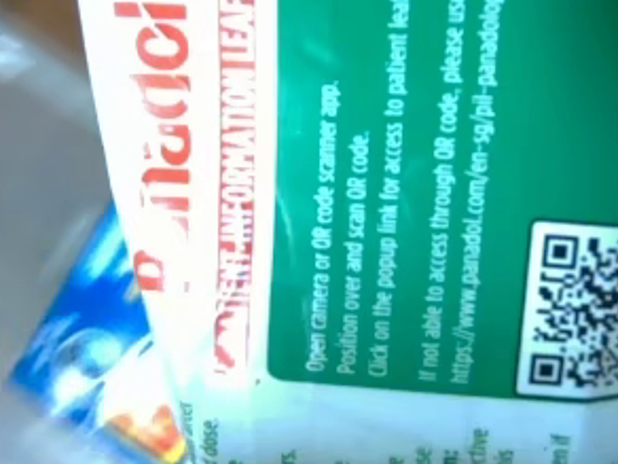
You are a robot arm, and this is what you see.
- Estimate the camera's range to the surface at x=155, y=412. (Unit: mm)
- 270mm.
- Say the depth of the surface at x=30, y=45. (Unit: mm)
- 321mm.
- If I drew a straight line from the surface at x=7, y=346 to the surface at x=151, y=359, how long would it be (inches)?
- 3.4in.
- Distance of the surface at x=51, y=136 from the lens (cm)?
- 31.8cm.
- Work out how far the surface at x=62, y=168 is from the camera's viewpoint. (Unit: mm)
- 316mm.
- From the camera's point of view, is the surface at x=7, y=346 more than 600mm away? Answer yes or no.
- No.
